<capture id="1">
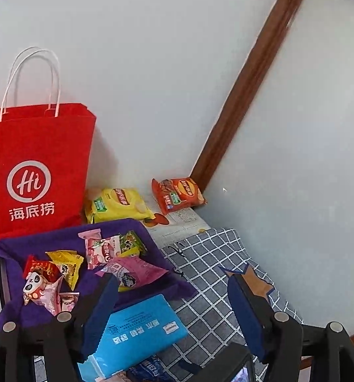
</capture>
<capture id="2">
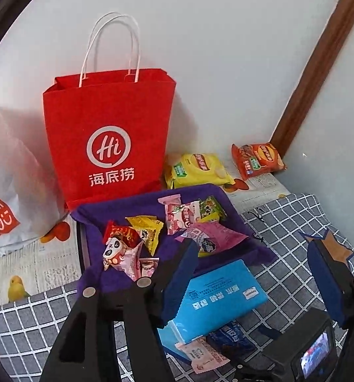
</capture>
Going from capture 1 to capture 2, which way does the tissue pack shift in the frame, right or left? Right
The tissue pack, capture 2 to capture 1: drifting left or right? Left
